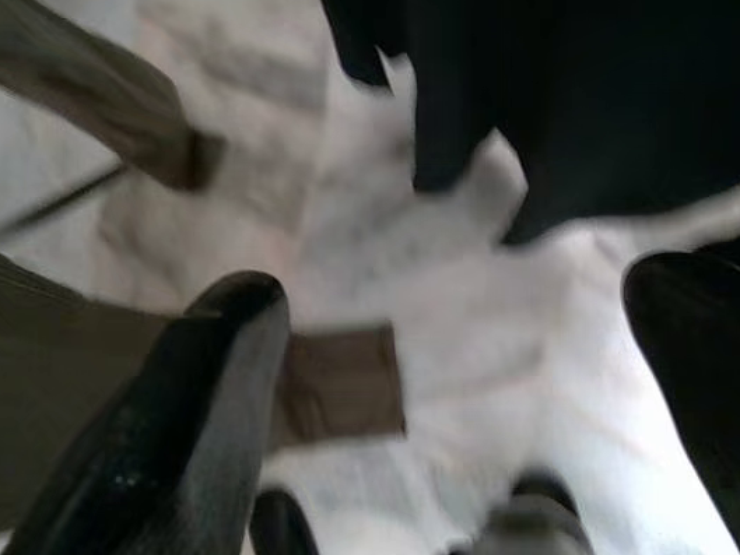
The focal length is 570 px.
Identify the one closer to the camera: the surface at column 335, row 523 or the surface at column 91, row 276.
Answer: The surface at column 335, row 523
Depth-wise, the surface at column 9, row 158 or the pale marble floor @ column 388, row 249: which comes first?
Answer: The pale marble floor @ column 388, row 249
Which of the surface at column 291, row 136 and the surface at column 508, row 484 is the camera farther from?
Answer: The surface at column 291, row 136
